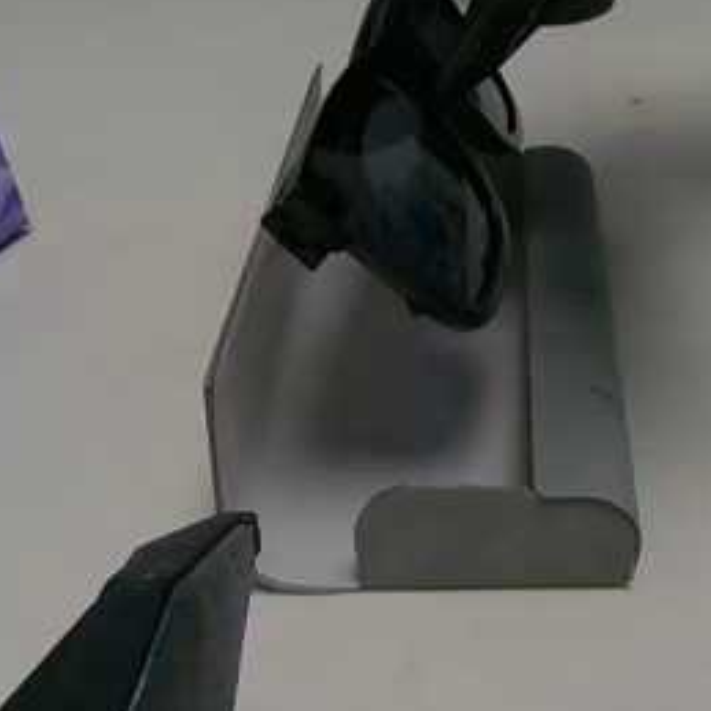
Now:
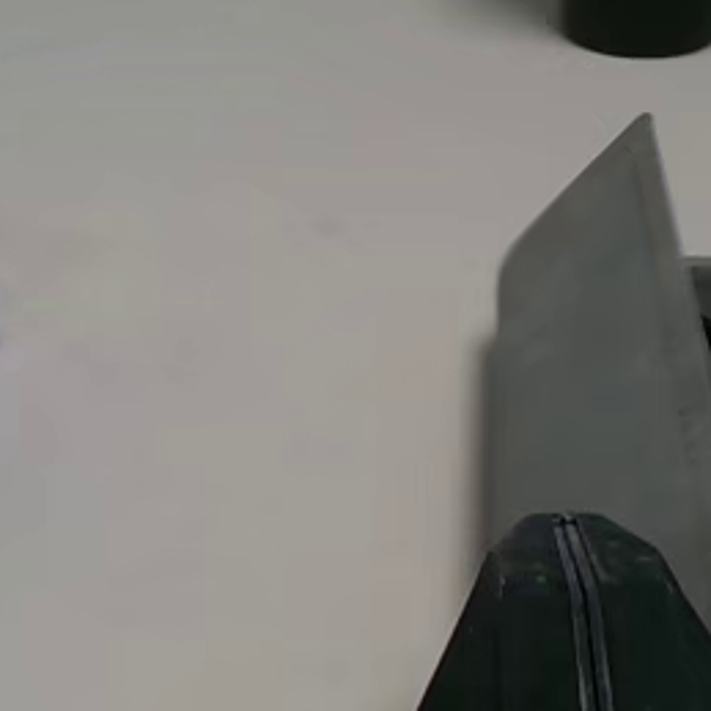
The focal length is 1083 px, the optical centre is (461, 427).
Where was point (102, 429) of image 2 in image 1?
[104, 280]
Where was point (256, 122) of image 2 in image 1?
[234, 82]
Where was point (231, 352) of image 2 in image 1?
[197, 233]
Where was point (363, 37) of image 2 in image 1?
[327, 17]
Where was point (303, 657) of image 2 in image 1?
hidden
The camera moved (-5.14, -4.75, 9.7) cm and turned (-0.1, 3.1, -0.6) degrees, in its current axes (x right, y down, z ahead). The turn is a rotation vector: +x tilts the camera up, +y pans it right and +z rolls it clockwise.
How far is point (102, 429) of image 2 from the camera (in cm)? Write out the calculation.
In image 1: (104, 280)
Lens distortion: small
Without the rotation = (104, 280) rotated by (0.1, -3.1, 0.6) degrees = (39, 271)
Shift in y = 271 - 429 = -158 px
Pixels from centre = 271 - 427 = -156 px
Depth = (focal length * move down - pixels from centre * move ahead) / shift = (1083 * (-4.75) - (-156) * 9.7) / (-158) = (-5144.25 - (-1513.2)) / (-158) = -3631.05 / (-158) = 23.0 cm
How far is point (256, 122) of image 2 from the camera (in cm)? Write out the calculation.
In image 1: (234, 82)
Lens distortion: small
Without the rotation = (234, 82) rotated by (0.1, -3.1, 0.6) degrees = (176, 73)
Shift in x = 176 - 256 = -80 px
Pixels from centre = 176 - 461 = -285 px
Depth = (focal length * move right - pixels from centre * move ahead) / shift = (1083 * (-5.14) - (-285) * 9.7) / (-80) = (-5566.62 - (-2764.5)) / (-80) = -2802.12 / (-80) = 35.0 cm
